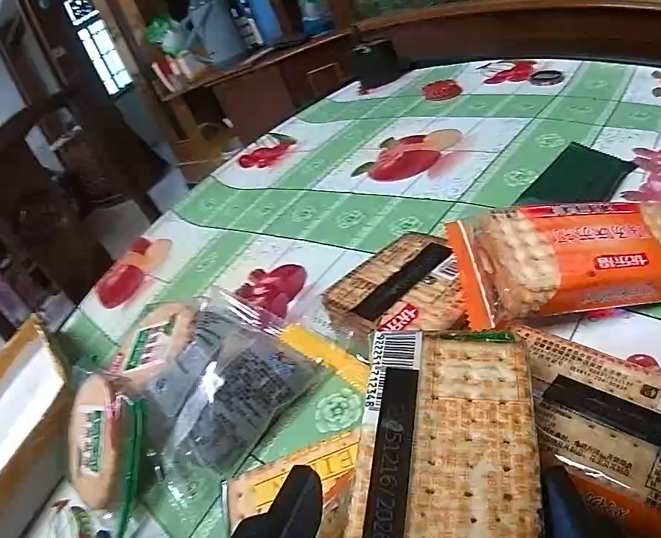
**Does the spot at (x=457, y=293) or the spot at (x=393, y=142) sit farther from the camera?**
spot at (x=393, y=142)

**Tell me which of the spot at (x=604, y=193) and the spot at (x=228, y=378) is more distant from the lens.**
spot at (x=604, y=193)

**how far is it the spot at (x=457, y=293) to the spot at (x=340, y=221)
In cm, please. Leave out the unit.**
14.5

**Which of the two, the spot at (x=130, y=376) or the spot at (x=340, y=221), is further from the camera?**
spot at (x=340, y=221)

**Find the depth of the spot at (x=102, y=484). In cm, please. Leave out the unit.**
19.0

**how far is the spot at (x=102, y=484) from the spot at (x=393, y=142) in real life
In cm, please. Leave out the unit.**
33.6

